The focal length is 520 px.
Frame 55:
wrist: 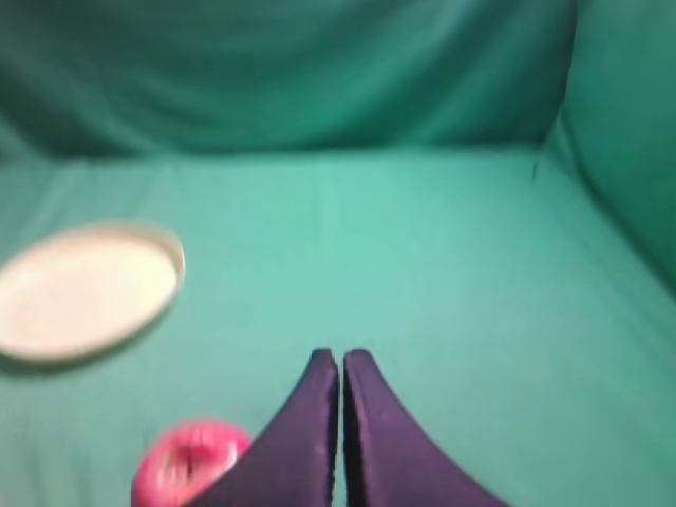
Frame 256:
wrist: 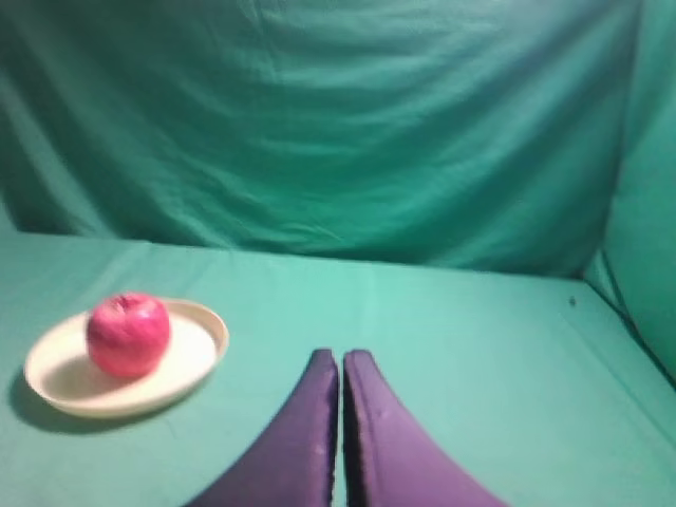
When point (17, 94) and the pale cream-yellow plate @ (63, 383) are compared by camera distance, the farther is point (17, 94).
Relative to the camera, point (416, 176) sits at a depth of 0.737 m.
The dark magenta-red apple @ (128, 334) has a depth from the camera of 0.482 m.
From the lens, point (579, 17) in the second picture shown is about 0.630 m away.
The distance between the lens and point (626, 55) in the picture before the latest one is 0.563 m.
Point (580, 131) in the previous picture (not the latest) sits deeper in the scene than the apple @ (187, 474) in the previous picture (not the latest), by 0.361 m.
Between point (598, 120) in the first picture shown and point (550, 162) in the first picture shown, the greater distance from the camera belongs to point (550, 162) in the first picture shown.
